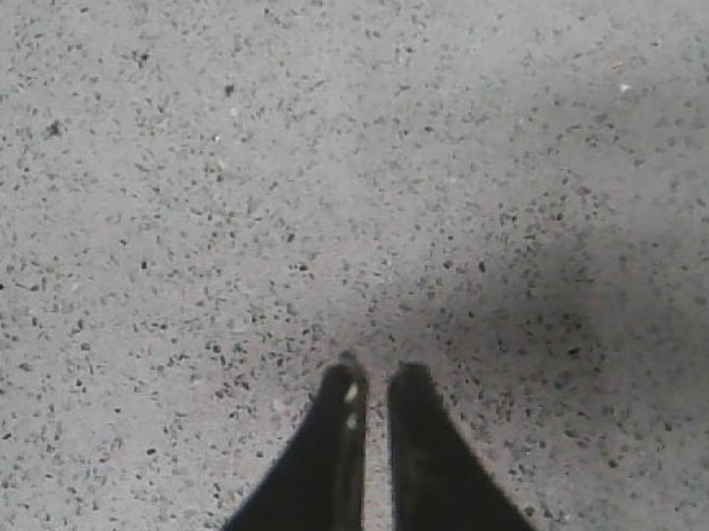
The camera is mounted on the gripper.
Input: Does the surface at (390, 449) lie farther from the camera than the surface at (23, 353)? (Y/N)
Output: N
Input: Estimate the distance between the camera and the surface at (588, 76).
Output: ~27.7 cm
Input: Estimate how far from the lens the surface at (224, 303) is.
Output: ~26.2 cm
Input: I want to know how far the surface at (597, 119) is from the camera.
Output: ~27.4 cm
